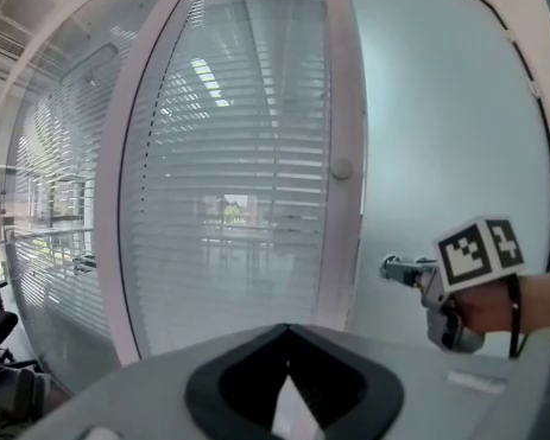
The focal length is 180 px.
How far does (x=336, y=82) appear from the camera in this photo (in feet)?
0.824

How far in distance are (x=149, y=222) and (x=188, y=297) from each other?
153mm

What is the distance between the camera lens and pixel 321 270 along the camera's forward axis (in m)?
0.258

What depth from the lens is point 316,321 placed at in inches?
10.21

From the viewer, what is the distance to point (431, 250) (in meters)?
0.263

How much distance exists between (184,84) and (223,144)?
159 mm

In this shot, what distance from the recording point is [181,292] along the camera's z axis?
285mm

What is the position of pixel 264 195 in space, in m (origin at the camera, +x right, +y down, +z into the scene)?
(-0.016, -0.038, 0.268)

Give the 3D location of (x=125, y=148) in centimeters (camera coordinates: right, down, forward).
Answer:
(-28.0, -14.0, 27.1)

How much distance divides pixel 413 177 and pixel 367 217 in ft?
0.392

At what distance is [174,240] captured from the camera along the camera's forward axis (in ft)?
0.929

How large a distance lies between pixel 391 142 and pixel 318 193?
169 mm

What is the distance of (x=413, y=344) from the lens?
0.262 meters

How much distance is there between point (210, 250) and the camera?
0.912 feet

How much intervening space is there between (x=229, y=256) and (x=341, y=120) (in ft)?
0.910

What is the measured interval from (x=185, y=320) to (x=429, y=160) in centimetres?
55.0

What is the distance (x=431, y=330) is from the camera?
153 mm

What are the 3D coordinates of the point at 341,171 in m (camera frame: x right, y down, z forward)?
(0.097, -0.073, 0.252)
